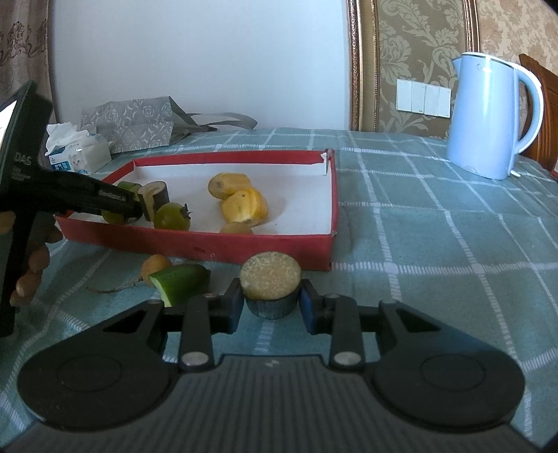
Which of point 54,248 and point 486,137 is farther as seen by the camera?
point 486,137

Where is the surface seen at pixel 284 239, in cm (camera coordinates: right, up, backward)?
(1.0, -1.3, -18.8)

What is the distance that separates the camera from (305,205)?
286mm

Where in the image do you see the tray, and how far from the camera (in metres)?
(244,244), 0.197 metres

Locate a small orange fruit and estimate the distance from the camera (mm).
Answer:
(155, 265), 185 mm

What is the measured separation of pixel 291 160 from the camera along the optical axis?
354 mm

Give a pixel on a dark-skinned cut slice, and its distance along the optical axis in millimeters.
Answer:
[270, 279], 131 millimeters

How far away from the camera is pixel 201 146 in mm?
524

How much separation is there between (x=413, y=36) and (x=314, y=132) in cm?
42.3

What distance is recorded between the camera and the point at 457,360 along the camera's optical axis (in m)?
0.046

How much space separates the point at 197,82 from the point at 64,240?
0.691 m

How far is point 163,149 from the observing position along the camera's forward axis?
0.541 m

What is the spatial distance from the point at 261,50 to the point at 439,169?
0.613 m

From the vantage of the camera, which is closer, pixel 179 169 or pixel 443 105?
pixel 179 169

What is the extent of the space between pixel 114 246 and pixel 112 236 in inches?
0.57

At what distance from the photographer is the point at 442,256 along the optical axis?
7.97 inches

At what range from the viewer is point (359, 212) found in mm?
275

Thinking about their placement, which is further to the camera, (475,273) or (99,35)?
(99,35)

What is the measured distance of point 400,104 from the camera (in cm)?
60.8

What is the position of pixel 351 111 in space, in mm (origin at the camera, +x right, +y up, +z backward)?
(218, 298, -641)
